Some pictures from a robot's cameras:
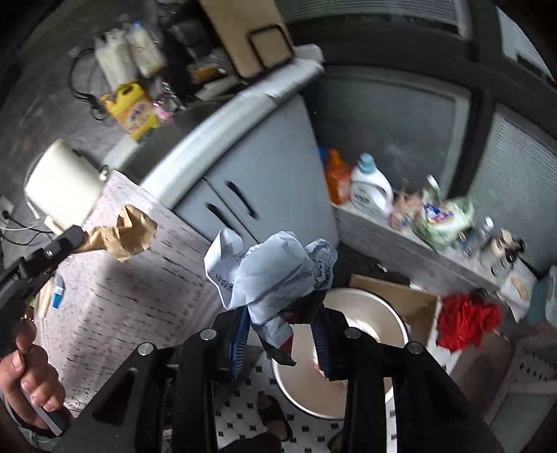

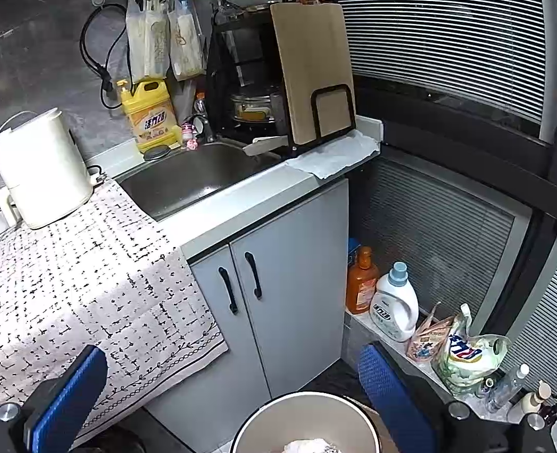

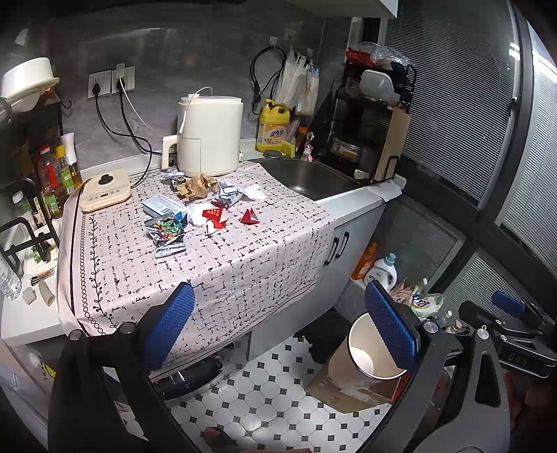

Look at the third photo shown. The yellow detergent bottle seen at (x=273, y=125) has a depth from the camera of 0.882 meters.
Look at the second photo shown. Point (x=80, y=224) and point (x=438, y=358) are 0.981 meters apart.
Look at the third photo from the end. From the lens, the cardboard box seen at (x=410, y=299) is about 0.587 meters away.
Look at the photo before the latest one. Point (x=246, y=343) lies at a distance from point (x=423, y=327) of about 0.481 meters.
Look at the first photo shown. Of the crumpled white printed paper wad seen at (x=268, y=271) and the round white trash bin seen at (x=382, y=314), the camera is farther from the round white trash bin.
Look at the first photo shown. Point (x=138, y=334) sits 0.354 meters from the camera.
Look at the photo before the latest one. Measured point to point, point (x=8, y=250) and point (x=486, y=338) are 1.214 meters apart.
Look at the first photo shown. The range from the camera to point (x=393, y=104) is 0.444 meters.
